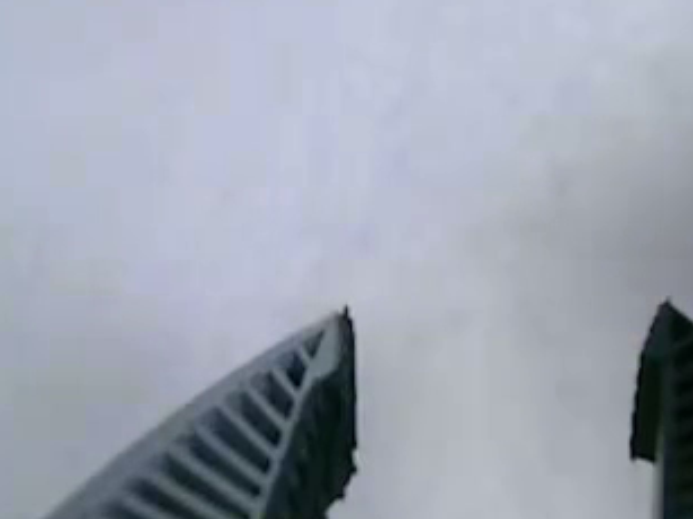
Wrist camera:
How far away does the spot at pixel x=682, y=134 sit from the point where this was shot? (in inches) 8.8 in
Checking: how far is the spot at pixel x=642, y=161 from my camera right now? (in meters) 0.224 m
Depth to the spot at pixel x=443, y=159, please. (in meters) 0.235 m
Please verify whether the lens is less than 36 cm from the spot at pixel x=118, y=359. yes
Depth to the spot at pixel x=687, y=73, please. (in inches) 9.1 in
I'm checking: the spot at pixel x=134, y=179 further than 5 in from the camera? yes
